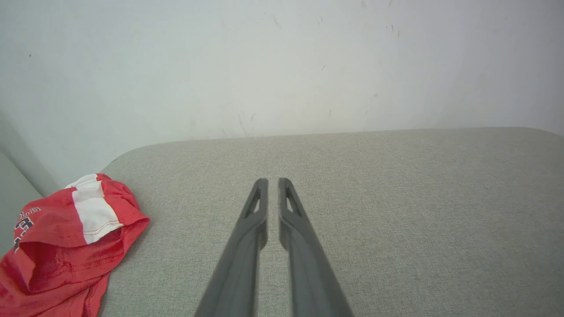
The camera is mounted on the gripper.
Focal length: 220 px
camera depth of the spot at (x=401, y=44) = 53.0 cm
camera depth of the spot at (x=277, y=35) = 51.8 cm
camera depth of the spot at (x=340, y=167) = 36.6 cm
camera depth of the spot at (x=79, y=241) = 24.3 cm
camera depth of the spot at (x=72, y=68) = 54.9 cm
